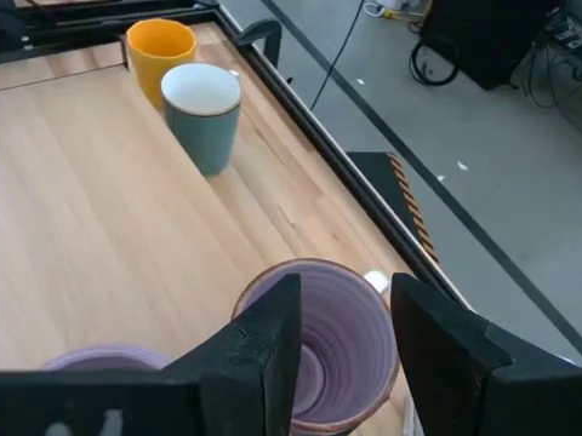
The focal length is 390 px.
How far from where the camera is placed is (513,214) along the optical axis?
1.90 meters

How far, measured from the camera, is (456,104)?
2.32m

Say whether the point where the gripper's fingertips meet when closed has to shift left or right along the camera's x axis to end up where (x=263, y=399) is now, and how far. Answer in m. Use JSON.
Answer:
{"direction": "left", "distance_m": 0.021}

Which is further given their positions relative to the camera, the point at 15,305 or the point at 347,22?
the point at 347,22

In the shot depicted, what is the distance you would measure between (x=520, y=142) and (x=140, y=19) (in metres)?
2.24

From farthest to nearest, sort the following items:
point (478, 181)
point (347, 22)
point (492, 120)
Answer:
point (347, 22) > point (492, 120) > point (478, 181)

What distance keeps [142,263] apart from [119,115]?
0.533 feet

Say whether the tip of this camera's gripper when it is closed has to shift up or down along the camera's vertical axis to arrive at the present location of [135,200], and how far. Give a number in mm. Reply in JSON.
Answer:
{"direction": "up", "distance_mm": 34}

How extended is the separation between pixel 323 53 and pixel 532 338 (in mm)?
1864

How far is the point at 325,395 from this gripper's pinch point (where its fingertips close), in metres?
0.15

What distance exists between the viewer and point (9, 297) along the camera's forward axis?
0.918 feet

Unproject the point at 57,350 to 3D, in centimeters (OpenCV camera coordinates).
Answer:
(-15.5, 8.9, 26.8)

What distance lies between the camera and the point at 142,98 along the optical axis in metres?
0.41

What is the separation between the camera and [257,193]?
55.8cm

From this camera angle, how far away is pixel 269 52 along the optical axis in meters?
0.77

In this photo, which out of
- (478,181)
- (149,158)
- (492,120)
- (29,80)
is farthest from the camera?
(492,120)

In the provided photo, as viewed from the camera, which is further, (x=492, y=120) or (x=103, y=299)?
(x=492, y=120)

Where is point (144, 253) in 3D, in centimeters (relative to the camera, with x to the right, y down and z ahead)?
(-11.7, 2.9, 32.2)

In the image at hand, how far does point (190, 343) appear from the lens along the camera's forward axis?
0.29 meters

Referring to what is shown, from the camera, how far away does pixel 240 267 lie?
33.3 centimetres

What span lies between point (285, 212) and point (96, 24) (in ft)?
1.49

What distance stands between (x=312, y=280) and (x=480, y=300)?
5.236ft

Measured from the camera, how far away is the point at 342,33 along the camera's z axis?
252.1 centimetres

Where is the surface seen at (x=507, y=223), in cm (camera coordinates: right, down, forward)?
(106.5, 2.7, 186.2)

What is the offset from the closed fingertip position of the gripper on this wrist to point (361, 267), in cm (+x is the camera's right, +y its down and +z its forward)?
(8.0, 4.7, 41.9)

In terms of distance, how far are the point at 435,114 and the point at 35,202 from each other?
7.375 feet

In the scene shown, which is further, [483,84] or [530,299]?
[483,84]
